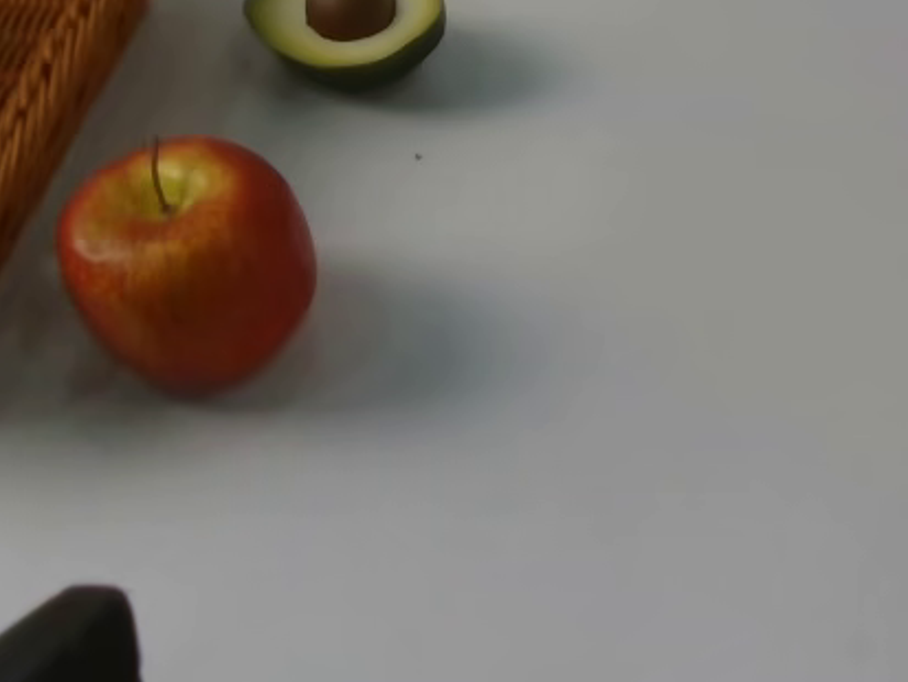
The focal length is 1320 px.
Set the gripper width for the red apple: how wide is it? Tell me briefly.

Probably around 0.075 m.

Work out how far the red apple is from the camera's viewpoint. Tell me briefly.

Roughly 0.416 m from the viewpoint.

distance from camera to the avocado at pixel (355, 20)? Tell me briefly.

Looks like 0.547 m.

